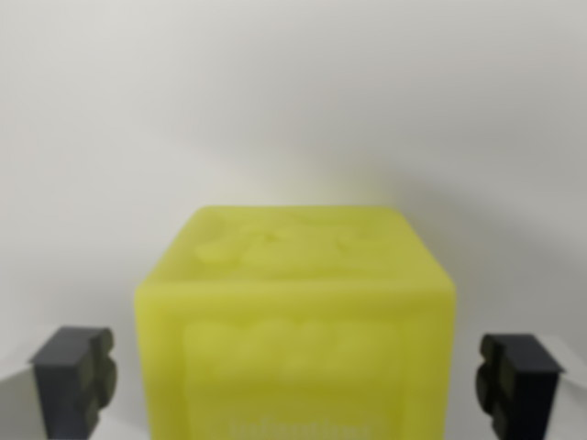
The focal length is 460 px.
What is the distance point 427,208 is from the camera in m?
0.129

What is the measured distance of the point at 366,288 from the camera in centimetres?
8.2

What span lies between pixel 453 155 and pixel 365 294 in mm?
60

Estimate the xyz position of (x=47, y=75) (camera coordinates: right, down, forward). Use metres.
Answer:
(-0.063, -0.037, 0.117)

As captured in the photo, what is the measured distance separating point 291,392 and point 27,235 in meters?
0.089

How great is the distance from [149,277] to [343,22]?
7.6 cm

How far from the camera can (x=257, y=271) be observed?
8.8 cm

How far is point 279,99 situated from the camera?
12.0cm

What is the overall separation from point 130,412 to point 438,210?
11.1 centimetres

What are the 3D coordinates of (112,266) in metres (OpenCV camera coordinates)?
(-0.053, 0.013, 0.131)

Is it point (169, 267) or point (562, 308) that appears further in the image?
point (562, 308)

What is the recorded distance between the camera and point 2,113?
0.119 meters

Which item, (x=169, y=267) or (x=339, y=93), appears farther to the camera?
(x=339, y=93)

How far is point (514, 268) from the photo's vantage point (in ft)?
0.440

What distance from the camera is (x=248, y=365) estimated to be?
0.277 feet

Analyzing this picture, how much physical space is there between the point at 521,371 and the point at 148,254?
0.097 meters

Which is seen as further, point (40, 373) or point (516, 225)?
point (516, 225)

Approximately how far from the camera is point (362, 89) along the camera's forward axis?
119mm

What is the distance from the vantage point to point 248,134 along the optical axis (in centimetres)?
12.2

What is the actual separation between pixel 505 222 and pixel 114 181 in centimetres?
10.8

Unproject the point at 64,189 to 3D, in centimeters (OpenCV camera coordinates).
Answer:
(-6.3, -0.9, 12.5)
